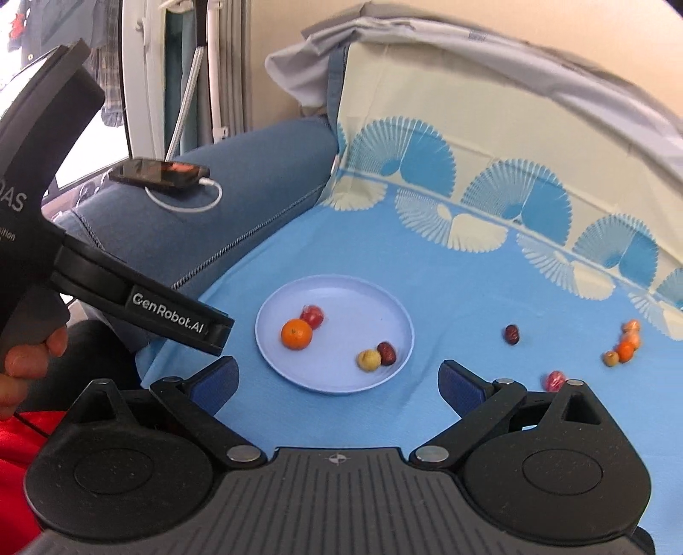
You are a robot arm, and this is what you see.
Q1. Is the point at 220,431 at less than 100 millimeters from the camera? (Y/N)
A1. Y

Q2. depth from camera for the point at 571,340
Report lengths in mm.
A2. Somewhere near 430 millimeters.

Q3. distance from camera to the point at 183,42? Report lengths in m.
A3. Looks like 0.666 meters.

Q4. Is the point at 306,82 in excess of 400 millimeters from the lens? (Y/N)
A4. Y

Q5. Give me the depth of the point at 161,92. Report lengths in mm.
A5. Roughly 810 millimeters from the viewpoint.

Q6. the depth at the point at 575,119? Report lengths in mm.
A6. Its depth is about 495 millimeters.

